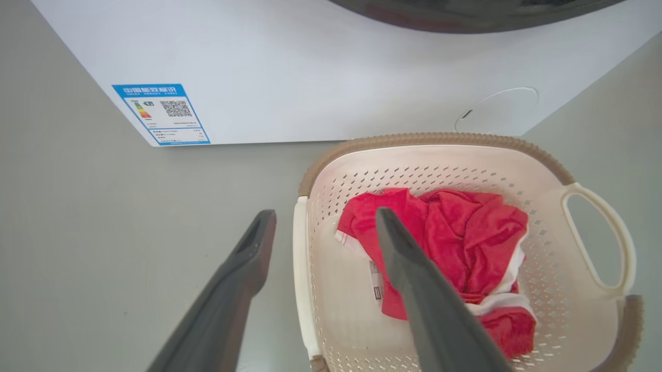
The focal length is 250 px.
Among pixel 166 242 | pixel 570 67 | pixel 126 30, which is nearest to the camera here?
pixel 126 30

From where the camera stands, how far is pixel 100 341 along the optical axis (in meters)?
0.280

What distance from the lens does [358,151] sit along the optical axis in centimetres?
27.0

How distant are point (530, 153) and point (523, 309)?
16.2cm

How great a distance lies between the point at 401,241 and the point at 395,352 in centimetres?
27.9

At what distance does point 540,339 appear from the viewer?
0.825ft

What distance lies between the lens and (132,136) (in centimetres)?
39.6

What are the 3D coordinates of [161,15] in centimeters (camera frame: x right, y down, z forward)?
(-12.9, -12.6, 19.1)

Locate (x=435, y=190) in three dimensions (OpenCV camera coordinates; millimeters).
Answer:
(142, 17, 339)

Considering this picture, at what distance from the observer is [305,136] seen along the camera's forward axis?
356mm

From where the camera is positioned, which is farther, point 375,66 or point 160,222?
point 160,222

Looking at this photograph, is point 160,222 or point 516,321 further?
point 160,222

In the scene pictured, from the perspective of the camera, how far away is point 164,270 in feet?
1.049

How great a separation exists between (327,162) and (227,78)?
131 millimetres

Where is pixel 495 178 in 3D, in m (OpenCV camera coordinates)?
(0.209, 0.001, 0.313)

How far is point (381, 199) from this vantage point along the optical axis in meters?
0.336

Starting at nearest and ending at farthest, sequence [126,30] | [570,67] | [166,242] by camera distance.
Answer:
[126,30] < [570,67] < [166,242]

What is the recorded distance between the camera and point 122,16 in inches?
7.48

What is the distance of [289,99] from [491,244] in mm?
272

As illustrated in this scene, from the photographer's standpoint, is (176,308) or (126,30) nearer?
(126,30)

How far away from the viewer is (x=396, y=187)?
0.334 metres

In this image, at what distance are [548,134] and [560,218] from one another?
26.6cm

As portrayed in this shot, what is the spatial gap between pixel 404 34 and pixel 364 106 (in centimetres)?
9.8
